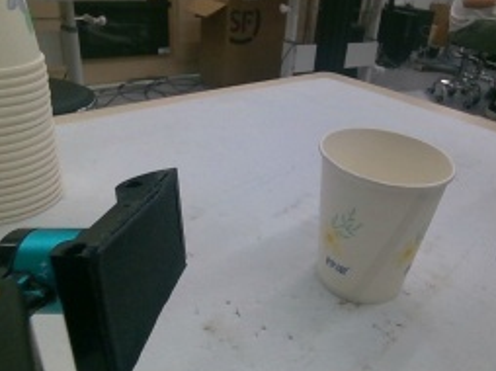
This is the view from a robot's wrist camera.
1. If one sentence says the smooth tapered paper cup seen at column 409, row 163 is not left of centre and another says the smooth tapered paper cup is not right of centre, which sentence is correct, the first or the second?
The first
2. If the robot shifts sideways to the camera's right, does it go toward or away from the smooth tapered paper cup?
Toward
